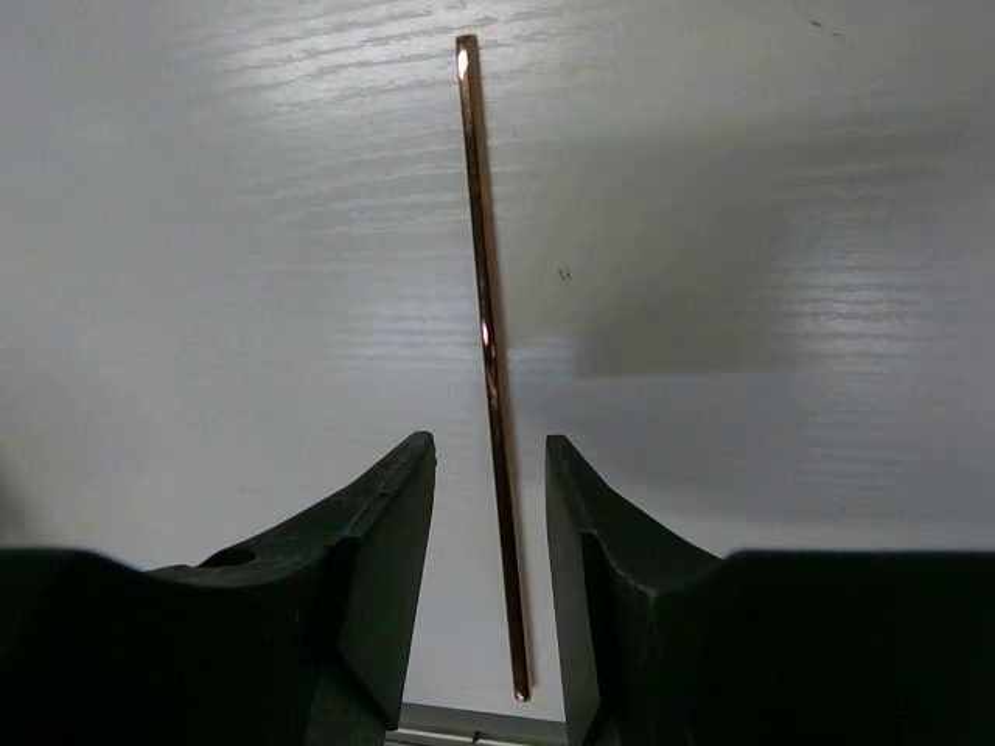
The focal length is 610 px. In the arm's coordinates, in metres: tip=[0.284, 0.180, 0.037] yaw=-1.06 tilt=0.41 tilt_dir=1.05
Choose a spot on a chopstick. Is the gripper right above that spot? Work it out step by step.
Chopstick: pixel (490, 344)
Going straight down, the gripper lands at: (511, 392)
Offset right in the image ~ -0.006 m
Offset up in the image ~ 0.015 m
Image right, in the arm's axes = (cos(yaw), sin(yaw)) = (cos(-1.06), sin(-1.06)) = (0.489, -0.872)
Image up, in the arm's axes = (-sin(yaw), cos(yaw)) = (0.872, 0.489)
Move = offset right * image right + offset up * image up = -0.006 * (0.489, -0.872) + 0.015 * (0.872, 0.489) = (0.010, 0.013) m
New position = tip + move = (0.284, 0.180) + (0.010, 0.013) = (0.294, 0.193) m
Distance to move = sqrt(0.010**2 + 0.013**2) = 0.016 m
Lined up (within 0.02 m)? 0.016 < 0.02, so yes
